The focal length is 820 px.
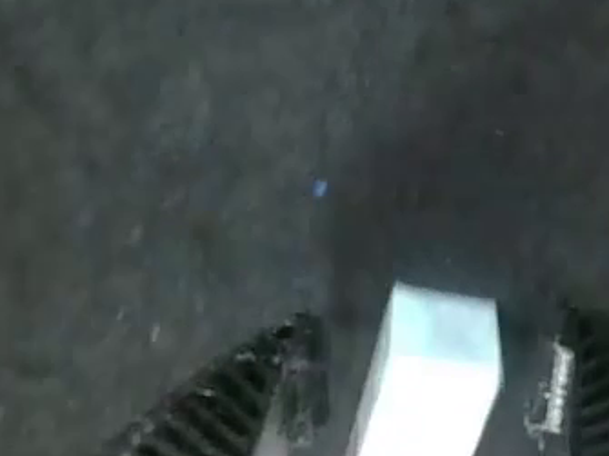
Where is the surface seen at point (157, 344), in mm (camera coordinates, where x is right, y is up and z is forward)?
(-23, -18, 131)

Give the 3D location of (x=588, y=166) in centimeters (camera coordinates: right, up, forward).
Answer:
(3.6, 0.8, 10.3)

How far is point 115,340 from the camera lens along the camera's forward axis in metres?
0.132

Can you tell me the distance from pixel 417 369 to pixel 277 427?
0.021m

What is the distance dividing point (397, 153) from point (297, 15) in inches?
0.86

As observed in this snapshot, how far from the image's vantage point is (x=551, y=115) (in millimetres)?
100

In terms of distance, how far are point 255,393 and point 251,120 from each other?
3.6 cm

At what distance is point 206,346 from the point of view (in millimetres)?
130

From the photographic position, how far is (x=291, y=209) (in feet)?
0.370

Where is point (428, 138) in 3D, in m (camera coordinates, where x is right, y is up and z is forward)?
(0.016, 0.011, 0.104)

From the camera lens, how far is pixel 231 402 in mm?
108

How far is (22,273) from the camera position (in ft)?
0.413

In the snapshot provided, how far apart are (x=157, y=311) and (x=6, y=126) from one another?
0.112 feet

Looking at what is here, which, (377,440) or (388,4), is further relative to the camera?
(377,440)

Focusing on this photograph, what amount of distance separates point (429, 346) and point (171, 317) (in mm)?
40

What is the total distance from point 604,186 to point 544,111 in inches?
0.54

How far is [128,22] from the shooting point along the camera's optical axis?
0.101 m

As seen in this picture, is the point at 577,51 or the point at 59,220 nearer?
the point at 577,51

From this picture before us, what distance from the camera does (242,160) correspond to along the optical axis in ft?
0.359

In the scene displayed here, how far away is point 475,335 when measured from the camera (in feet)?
0.374
